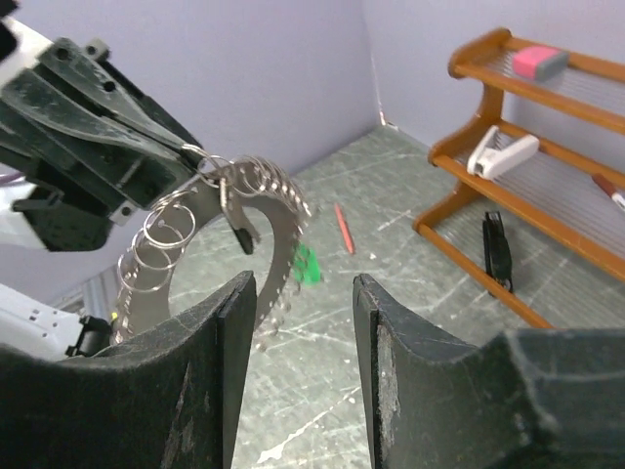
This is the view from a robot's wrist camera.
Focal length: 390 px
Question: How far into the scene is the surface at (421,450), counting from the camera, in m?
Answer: 0.064m.

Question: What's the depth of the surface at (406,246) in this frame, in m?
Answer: 0.707m.

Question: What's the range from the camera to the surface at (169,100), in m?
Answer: 0.719m.

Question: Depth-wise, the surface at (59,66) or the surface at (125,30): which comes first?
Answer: The surface at (59,66).

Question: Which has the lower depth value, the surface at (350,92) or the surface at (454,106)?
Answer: The surface at (454,106).

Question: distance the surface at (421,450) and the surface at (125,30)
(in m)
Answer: 0.751m.

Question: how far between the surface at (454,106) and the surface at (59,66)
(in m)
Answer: 0.683m.

